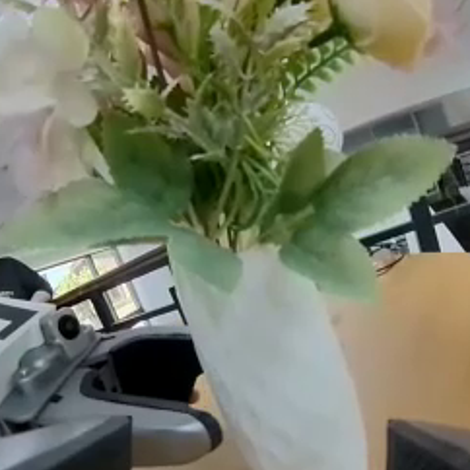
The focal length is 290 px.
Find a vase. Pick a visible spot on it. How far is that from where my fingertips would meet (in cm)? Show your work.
Where the fingertips would meet: pixel (234, 417), depth ≈ 10.7 cm
Vase: pixel (265, 340), depth ≈ 13.1 cm
Ahead = object depth − fingertip depth = 13.1 − 10.7 = 2.4 cm
Right of the fingertips ≈ 1.3 cm
Down from the fingertips ≈ -2.5 cm
Total distance = √(ahead² + right² + down²) = √(2.4² + 1.3² + (-2.5)²) = 3.7 cm
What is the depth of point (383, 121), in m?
4.907
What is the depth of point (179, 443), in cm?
12.0
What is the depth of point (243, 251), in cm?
12.5
